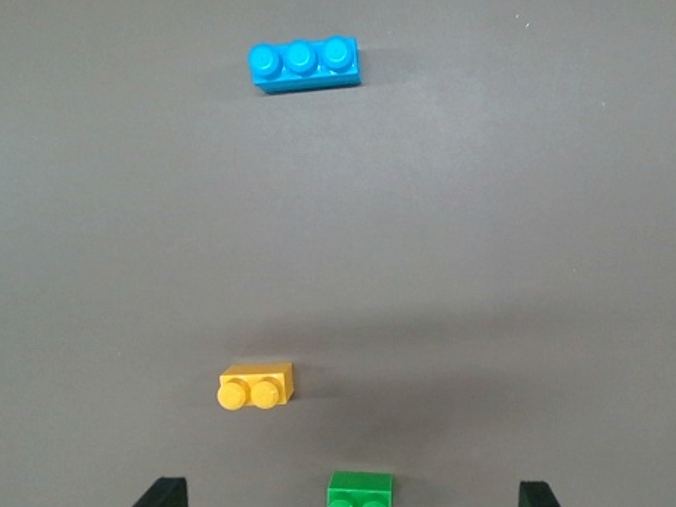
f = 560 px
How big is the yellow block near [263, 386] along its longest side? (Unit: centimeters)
It's about 6.7 cm long.
